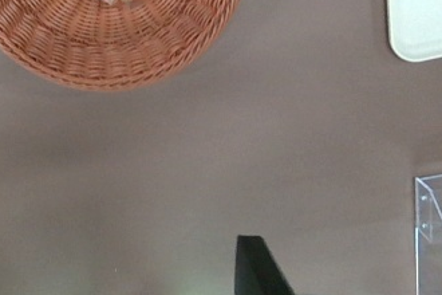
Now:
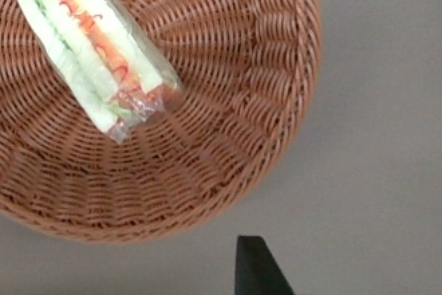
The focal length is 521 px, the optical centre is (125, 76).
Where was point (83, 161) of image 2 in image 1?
[85, 36]
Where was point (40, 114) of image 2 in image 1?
[54, 1]
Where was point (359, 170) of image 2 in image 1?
[286, 45]
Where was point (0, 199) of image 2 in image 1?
[27, 59]
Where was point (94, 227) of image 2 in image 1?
[93, 79]
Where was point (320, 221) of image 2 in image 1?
[258, 83]
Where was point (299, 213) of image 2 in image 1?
[242, 77]
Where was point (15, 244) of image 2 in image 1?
[35, 101]
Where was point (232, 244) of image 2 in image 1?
[194, 100]
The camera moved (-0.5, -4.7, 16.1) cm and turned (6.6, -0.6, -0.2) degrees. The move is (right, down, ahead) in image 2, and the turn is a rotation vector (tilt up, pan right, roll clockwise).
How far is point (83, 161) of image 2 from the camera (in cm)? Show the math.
In image 1: (85, 36)
Lens distortion: small
Corrected for the turn = (85, 36) rotated by (-6.6, 0.6, 0.2) degrees = (91, 96)
Shift in y = 96 - 161 = -65 px
Pixels from centre = 96 - 76 = 20 px
Depth = (focal length × move down - pixels from centre × move ahead) / shift = (521 × (-4.7) - 20 × 16.1) / (-65) = (-2448.7 - 322) / (-65) = -2770.7 / (-65) = 42.6 cm
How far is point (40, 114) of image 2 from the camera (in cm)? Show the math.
In image 1: (54, 1)
Lens distortion: small
Corrected for the turn = (54, 1) rotated by (-6.6, 0.6, 0.2) degrees = (60, 61)
Shift in y = 61 - 114 = -53 px
Pixels from centre = 61 - 76 = -15 px
Depth = (focal length × move down - pixels from centre × move ahead) / shift = (521 × (-4.7) - (-15) × 16.1) / (-53) = (-2448.7 - (-241.5)) / (-53) = -2207.2 / (-53) = 41.6 cm
